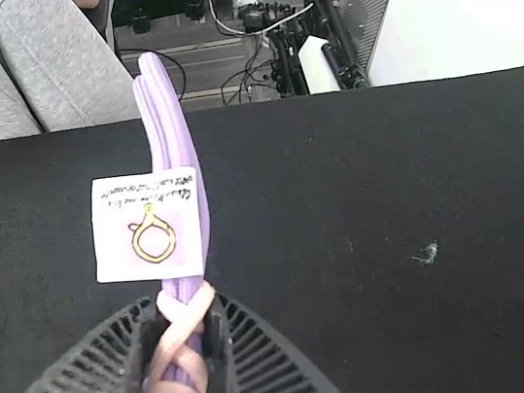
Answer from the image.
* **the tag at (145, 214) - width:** 3 centimetres
